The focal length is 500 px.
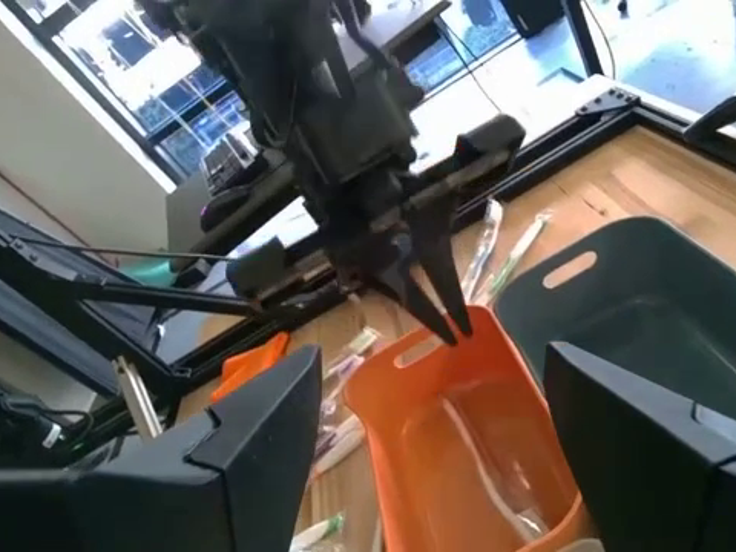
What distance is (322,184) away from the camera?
0.883ft

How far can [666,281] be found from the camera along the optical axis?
382 mm

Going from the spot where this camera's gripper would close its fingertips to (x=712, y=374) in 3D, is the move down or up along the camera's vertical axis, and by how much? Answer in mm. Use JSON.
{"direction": "down", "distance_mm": 51}

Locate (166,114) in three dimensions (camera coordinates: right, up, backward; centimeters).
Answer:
(-136.5, 110.0, -344.8)

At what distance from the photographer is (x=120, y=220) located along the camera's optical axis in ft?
11.79

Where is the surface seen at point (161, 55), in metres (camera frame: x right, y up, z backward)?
(-1.337, 1.431, -3.296)

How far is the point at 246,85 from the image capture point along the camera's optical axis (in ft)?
0.82

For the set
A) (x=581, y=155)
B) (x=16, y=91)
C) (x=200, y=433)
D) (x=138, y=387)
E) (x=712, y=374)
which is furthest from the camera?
(x=16, y=91)

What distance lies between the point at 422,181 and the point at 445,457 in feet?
0.81

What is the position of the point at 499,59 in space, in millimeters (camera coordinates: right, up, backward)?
(899, 1484, -3351)

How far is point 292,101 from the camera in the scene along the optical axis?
0.25m

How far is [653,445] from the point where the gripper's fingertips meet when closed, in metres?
0.05

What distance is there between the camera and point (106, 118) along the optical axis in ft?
10.99

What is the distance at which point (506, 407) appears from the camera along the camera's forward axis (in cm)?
41.0

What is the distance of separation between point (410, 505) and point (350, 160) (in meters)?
0.28

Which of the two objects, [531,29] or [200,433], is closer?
[200,433]

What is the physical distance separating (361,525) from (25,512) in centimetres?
42.6

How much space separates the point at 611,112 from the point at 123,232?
11.984ft

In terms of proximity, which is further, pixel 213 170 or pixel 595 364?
pixel 213 170

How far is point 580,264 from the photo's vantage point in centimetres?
40.3

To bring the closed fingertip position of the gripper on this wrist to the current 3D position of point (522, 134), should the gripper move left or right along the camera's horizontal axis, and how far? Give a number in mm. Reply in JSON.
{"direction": "right", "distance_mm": 69}

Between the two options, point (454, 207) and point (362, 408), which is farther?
point (362, 408)

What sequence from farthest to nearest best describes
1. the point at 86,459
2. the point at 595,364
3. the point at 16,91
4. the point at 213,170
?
1. the point at 16,91
2. the point at 213,170
3. the point at 86,459
4. the point at 595,364

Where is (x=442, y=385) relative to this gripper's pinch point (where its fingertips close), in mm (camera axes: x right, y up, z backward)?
(52, -81, -341)

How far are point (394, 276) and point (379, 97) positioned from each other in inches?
3.73

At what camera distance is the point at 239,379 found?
0.65 meters

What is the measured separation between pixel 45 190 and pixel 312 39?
3849 mm
